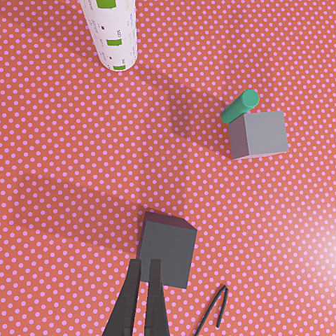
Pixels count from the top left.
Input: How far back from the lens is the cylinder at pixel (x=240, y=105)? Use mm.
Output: Estimated at 257 millimetres.
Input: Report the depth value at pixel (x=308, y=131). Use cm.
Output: Pixel (x=308, y=131) sits about 33.0 centimetres away.
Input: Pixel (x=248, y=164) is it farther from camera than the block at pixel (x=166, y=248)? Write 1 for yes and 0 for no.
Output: 1
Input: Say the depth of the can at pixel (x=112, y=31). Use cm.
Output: I'd estimate 22.3 centimetres.
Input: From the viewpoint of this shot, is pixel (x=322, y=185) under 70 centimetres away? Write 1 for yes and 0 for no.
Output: 1
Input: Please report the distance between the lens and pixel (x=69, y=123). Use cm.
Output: Roughly 29.2 centimetres.
